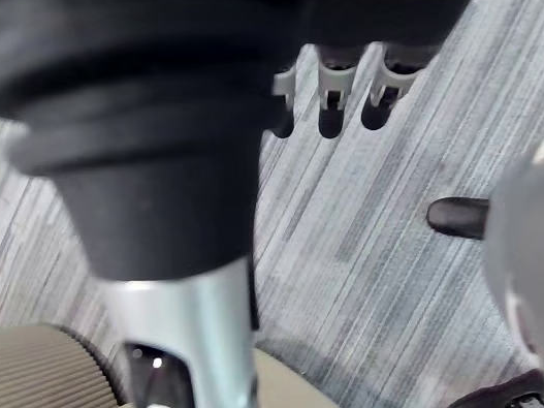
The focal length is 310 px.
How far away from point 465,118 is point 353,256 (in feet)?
1.077

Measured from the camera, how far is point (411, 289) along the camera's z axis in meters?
0.559

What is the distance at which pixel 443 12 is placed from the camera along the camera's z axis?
60 millimetres

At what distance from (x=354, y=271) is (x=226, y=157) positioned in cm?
59.3

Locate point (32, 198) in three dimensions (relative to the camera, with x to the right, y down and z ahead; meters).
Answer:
(-0.779, -0.017, 1.042)

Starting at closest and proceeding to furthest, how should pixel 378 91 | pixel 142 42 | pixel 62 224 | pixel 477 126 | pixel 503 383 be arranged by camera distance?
pixel 142 42 < pixel 378 91 < pixel 503 383 < pixel 477 126 < pixel 62 224

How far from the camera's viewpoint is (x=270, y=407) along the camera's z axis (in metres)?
0.404

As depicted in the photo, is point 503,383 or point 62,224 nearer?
point 503,383

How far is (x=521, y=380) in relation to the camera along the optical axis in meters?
0.473

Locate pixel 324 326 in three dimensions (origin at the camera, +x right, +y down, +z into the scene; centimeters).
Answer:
(10.2, 24.0, 60.7)

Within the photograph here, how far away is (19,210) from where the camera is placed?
1063 mm

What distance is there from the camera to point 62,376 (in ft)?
2.225

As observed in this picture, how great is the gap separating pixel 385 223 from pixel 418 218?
0.059 metres

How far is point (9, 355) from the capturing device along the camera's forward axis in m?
0.656

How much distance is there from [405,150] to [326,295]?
323mm

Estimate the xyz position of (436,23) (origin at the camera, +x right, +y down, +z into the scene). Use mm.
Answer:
(33, -37, 63)

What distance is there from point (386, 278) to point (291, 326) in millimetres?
213

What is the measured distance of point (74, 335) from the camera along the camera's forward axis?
2.796ft

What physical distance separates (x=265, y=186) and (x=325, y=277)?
0.238m

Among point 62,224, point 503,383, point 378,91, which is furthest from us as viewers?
point 62,224

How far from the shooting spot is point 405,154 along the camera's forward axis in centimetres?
60.1

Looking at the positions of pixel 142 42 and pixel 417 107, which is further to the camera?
pixel 417 107
